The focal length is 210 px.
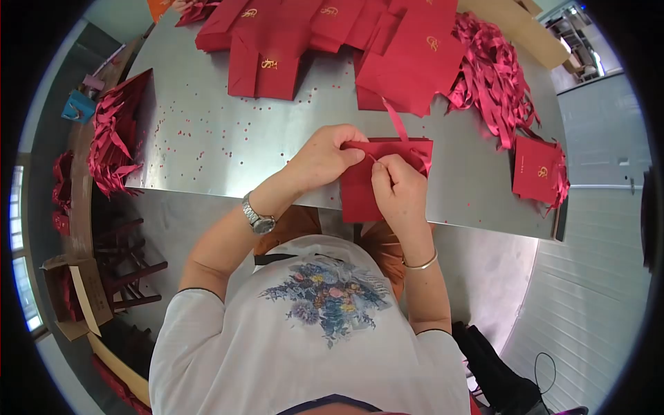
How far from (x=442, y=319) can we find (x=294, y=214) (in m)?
0.39

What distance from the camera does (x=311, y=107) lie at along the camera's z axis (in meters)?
0.34

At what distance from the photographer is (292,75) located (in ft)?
0.97

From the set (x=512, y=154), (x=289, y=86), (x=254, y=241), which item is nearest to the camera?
(x=254, y=241)

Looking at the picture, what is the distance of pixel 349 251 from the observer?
1.409 ft

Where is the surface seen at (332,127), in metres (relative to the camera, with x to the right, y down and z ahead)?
(-0.004, -0.110, 0.242)

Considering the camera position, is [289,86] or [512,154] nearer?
[289,86]

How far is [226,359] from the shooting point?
5.81 inches

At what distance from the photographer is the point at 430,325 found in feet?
0.99

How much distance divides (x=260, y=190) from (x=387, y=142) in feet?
0.59

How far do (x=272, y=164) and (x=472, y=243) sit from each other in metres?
1.30

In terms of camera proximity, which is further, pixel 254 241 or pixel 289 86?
pixel 289 86

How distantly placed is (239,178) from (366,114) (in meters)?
0.26

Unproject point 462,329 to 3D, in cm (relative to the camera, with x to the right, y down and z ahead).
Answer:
(86.8, 76.3, 110.7)

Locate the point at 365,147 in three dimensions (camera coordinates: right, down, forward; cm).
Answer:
(4.1, -9.5, 27.1)

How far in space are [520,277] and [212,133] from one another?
2198 millimetres

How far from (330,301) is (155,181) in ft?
1.42

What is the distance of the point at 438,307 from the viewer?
0.989 feet

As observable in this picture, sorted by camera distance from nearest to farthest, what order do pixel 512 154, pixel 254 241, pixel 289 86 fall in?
pixel 254 241
pixel 289 86
pixel 512 154

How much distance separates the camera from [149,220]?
1083 mm

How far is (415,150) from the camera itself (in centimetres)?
27.9

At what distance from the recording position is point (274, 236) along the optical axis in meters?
0.48

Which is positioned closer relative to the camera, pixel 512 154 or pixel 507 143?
pixel 507 143
